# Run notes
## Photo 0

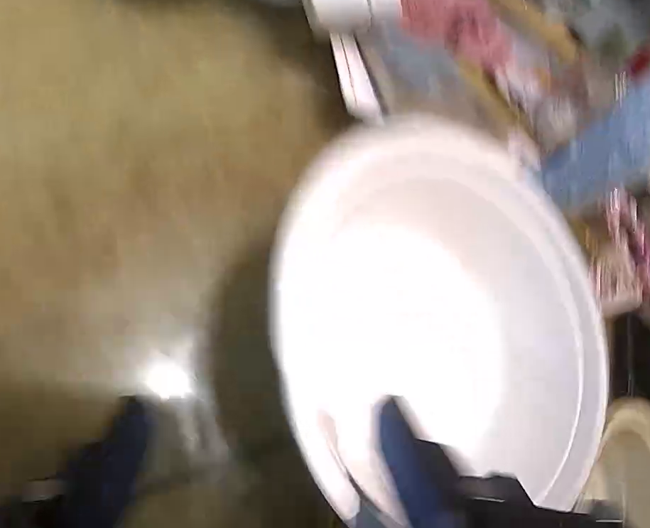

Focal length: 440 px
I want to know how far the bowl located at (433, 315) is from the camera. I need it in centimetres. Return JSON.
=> {"answer_cm": 15.6}
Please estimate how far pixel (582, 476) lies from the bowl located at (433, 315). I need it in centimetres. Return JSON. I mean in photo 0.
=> {"answer_cm": 9.0}
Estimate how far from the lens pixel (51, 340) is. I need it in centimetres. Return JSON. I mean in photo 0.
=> {"answer_cm": 14.2}
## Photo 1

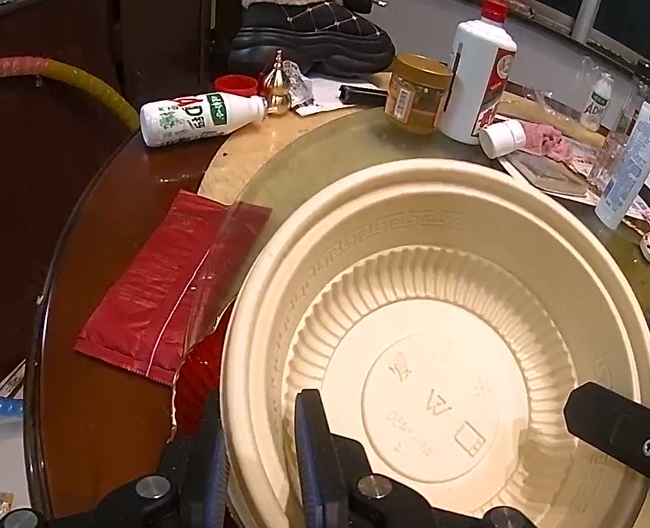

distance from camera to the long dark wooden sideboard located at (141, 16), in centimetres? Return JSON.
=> {"answer_cm": 110.4}
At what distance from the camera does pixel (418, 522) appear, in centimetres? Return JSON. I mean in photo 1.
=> {"answer_cm": 6.8}
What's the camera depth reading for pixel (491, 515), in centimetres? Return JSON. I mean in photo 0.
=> {"answer_cm": 7.1}
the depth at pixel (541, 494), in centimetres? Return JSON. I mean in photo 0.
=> {"answer_cm": 13.0}
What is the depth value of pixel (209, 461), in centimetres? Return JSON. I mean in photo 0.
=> {"answer_cm": 15.5}
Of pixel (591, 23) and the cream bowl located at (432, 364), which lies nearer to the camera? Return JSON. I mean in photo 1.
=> {"answer": "cream bowl located at (432, 364)"}
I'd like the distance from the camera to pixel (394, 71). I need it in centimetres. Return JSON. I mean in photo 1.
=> {"answer_cm": 48.4}
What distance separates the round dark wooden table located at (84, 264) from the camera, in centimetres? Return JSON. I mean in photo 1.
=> {"answer_cm": 31.2}
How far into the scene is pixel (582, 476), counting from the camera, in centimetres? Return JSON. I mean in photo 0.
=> {"answer_cm": 13.3}
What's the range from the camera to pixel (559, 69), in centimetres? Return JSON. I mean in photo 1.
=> {"answer_cm": 140.1}
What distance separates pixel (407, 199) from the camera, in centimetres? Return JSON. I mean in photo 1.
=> {"answer_cm": 14.7}
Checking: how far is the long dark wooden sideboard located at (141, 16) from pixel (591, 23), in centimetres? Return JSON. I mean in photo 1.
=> {"answer_cm": 154.9}
